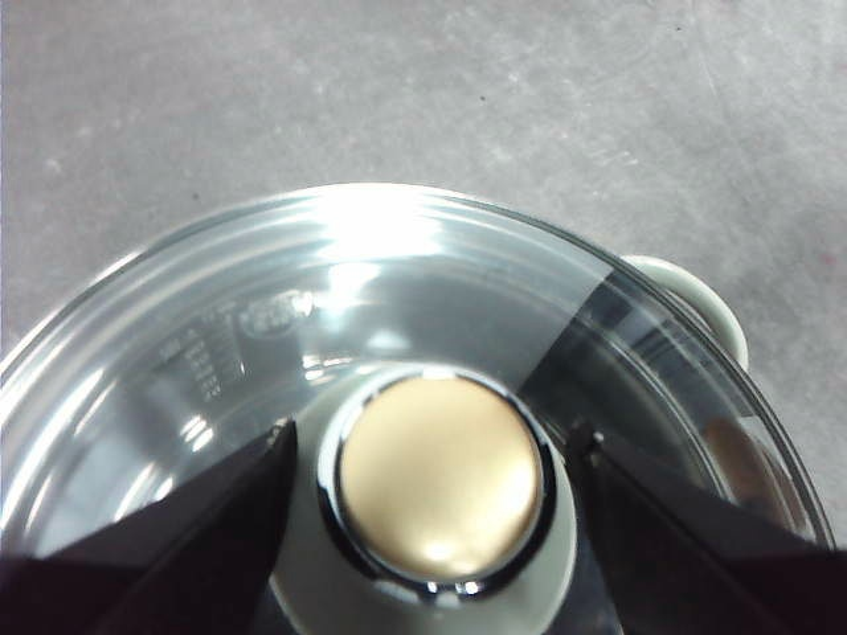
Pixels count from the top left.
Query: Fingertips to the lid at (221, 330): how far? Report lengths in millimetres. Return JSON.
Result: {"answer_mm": 105}
